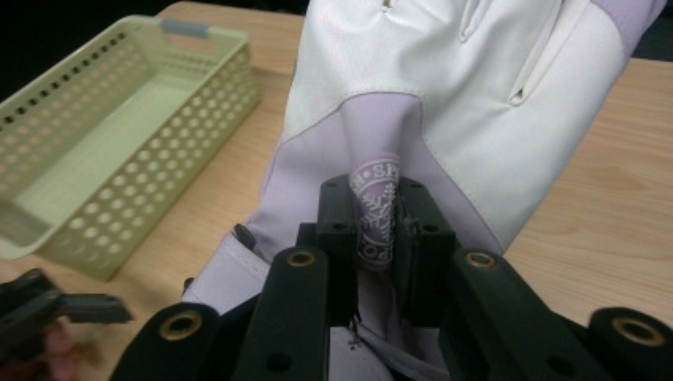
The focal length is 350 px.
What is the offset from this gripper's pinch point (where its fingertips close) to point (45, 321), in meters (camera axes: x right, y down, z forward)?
(-0.193, 0.077, 0.105)

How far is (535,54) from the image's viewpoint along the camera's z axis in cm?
10.3

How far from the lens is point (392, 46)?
0.10 meters

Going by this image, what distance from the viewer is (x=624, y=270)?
25.9 centimetres

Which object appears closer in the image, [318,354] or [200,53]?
[318,354]

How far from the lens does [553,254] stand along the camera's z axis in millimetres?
274

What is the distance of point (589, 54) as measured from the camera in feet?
0.33

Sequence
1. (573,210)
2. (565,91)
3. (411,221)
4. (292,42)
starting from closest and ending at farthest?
(411,221) < (565,91) < (573,210) < (292,42)

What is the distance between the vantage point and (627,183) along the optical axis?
0.986 feet

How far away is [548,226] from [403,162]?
0.24m

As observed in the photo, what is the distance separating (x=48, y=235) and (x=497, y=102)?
303mm

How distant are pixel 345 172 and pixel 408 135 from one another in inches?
0.91

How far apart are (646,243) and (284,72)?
0.42 meters

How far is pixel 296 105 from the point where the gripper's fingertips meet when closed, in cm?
4.3

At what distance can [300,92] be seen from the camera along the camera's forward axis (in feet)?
0.39

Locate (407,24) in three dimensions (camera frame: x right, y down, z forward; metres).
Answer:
(0.020, -0.048, 0.099)

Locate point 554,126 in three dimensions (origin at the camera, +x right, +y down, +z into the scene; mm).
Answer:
(68, -20, 106)

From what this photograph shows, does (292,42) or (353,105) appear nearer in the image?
(353,105)

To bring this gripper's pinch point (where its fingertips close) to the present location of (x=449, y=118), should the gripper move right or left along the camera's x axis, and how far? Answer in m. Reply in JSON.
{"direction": "right", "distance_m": 0.027}

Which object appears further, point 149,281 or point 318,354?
point 149,281

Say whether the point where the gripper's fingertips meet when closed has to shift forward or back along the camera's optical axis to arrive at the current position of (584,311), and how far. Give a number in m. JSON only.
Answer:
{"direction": "forward", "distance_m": 0.135}

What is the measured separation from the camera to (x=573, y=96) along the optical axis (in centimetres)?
10.2

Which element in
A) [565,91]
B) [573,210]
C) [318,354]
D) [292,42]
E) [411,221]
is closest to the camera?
[318,354]

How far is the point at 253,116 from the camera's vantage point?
420 millimetres

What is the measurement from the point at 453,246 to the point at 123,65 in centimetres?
52.4

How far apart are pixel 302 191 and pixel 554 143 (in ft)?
0.28

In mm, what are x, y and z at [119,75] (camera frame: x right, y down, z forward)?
(-288, -153, 457)
